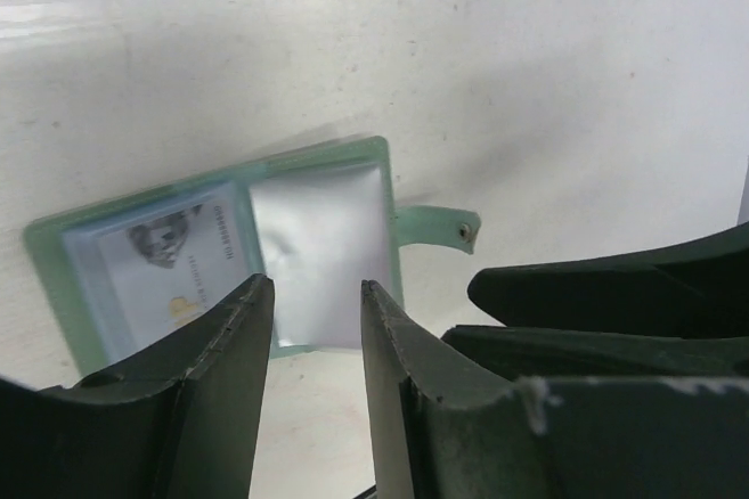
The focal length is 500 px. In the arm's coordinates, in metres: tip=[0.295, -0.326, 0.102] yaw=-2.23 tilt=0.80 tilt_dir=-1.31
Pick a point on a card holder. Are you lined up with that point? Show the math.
Card holder: at (292, 217)
Spot straight below the gripper: (216, 221)
Error right in the image ≈ 0.036 m
Error up in the image ≈ -0.002 m
Image right, in the arm's axes = (cos(yaw), sin(yaw)) = (cos(-2.23), sin(-2.23)) = (-0.612, -0.790)
Image up, in the arm's axes = (-sin(yaw), cos(yaw)) = (0.790, -0.612)
Move = error right · image right + error up · image up = 0.036 · (-0.612, -0.790) + (-0.002) · (0.790, -0.612) = (-0.024, -0.027) m
Target = tip + move = (0.295, -0.326) + (-0.024, -0.027) = (0.271, -0.353) m
Length of the move = √((-0.024)² + (-0.027)²) = 0.036 m
Lined up (within 0.02 m)? 0.036 ≥ 0.02, so no
